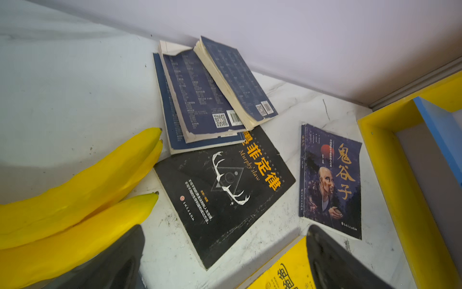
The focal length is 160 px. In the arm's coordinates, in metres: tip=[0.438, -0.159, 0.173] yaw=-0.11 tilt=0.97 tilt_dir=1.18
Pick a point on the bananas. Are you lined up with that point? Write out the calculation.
Bananas: pixel (74, 200)
Where the gripper would land if it went straight down: (183, 231)
Offset right in the image: about -0.105 m
Offset up in the image: about 0.025 m
Image right, in the arm's axes = (cos(yaw), sin(yaw)) = (cos(-0.11), sin(-0.11)) = (0.994, -0.110)
Image up, in the arm's axes = (-sin(yaw), cos(yaw)) = (0.110, 0.994)
Move = offset right * image right + offset up * image up = -0.105 * (0.994, -0.110) + 0.025 * (0.110, 0.994) = (-0.102, 0.036) m
Goal = tip + move = (0.438, -0.159) + (-0.102, 0.036) = (0.336, -0.123) m
Length of the move = sqrt((-0.102)^2 + 0.036^2) = 0.108 m
Lined up (within 0.02 m)? 0.108 >= 0.02, so no
